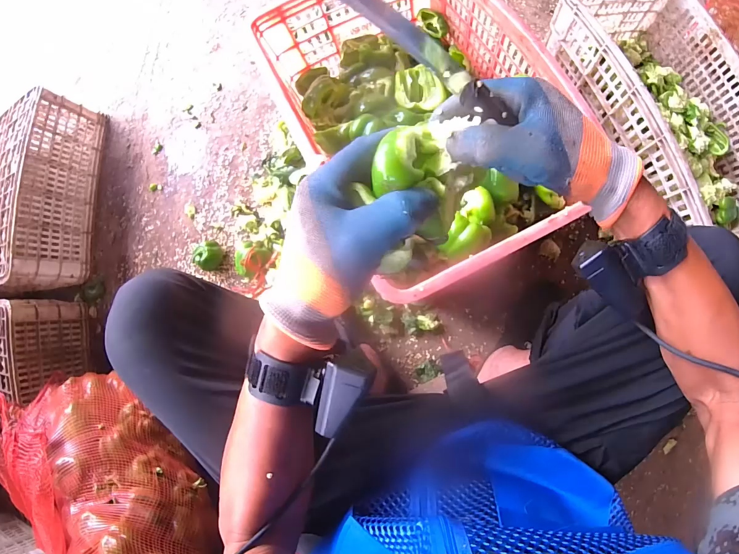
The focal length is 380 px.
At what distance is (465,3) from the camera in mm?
496

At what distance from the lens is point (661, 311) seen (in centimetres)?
24.6

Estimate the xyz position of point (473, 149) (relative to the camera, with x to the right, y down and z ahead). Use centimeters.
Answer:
(6.6, -8.3, 23.0)

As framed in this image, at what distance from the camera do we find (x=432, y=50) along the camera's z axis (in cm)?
66.0

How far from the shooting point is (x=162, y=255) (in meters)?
0.776

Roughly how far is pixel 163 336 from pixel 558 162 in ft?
1.084

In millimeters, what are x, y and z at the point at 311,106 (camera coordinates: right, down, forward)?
(-93, -271, 558)

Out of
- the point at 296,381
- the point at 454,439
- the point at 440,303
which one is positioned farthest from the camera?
the point at 440,303

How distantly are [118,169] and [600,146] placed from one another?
40.88 inches

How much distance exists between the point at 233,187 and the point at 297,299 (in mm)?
605

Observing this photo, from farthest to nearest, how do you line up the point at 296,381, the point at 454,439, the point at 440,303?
the point at 440,303
the point at 454,439
the point at 296,381

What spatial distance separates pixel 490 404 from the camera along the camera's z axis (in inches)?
13.68

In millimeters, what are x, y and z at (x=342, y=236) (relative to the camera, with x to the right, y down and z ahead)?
(-16, -24, 226)

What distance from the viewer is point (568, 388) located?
0.319 metres

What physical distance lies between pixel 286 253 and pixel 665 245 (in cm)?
26.9

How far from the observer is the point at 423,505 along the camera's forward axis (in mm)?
315

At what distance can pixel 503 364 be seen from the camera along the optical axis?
22.14 inches

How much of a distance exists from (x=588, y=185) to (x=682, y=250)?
9.0 centimetres

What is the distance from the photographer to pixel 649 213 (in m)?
0.214

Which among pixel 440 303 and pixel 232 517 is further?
pixel 440 303

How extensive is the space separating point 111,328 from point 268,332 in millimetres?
174

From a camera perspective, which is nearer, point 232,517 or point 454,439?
point 232,517

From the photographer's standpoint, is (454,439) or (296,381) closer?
(296,381)
